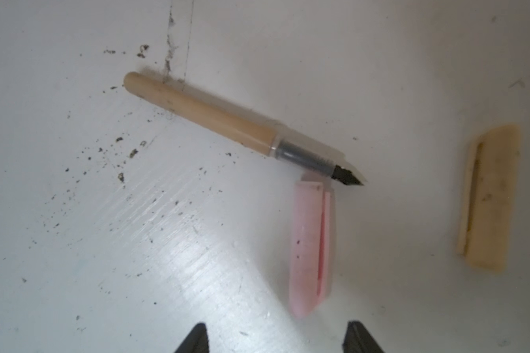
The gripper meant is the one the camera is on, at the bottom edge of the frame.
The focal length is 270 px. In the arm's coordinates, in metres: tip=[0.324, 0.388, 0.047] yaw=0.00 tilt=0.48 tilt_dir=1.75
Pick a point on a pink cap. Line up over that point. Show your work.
Pink cap: at (311, 230)
Where the gripper would land: (281, 297)
Error right in the picture ≈ 0.015 m
Error up in the picture ≈ 0.031 m
Picture right, in the arm's axes = (cos(yaw), sin(yaw)) = (cos(0.00), sin(0.00)) = (1.000, 0.000)
Picture up, in the arm's axes = (-sin(yaw), cos(yaw)) = (0.000, 1.000)
Move = error right × picture right + error up × picture up = 0.015 × (1.000, 0.000) + 0.031 × (0.000, 1.000) = (0.015, 0.031) m
Goal = tip + move = (0.324, 0.388) + (0.015, 0.031) = (0.339, 0.419) m
Distance to move = √(0.015² + 0.031²) = 0.034 m
Already lined up (within 0.02 m)? 0.034 ≥ 0.02, so no
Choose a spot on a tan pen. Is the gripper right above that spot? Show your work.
Tan pen: at (258, 137)
Where the gripper would land: (281, 297)
Error right in the picture ≈ -0.009 m
Error up in the picture ≈ 0.071 m
Picture right, in the arm's axes = (cos(yaw), sin(yaw)) = (cos(0.00), sin(0.00)) = (1.000, 0.000)
Picture up, in the arm's axes = (-sin(yaw), cos(yaw)) = (0.000, 1.000)
Move = error right × picture right + error up × picture up = -0.009 × (1.000, 0.000) + 0.071 × (0.000, 1.000) = (-0.009, 0.071) m
Goal = tip + move = (0.324, 0.388) + (-0.009, 0.071) = (0.315, 0.459) m
Distance to move = √((-0.009)² + 0.071²) = 0.072 m
Lined up (within 0.02 m)? 0.072 ≥ 0.02, so no
